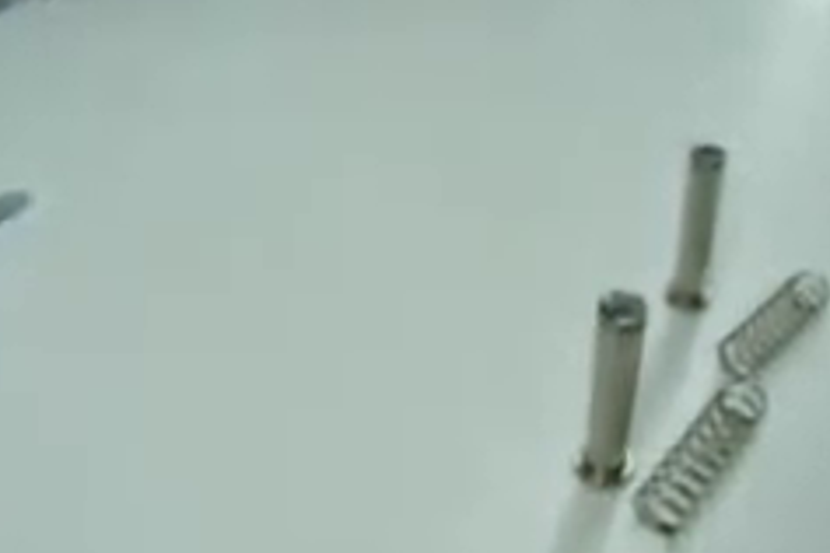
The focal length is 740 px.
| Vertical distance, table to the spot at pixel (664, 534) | 0.0 centimeters |
